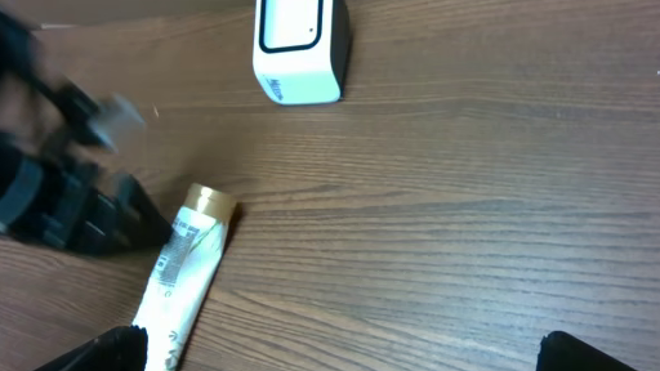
### If the robot turned its wrist camera as little as possible so that the tube just slipped out of view, would it turn left or right?
Right.

### If the gripper pulled the tube sideways toward itself, which way would the tube slide, right or left, from the camera's view?
Right.

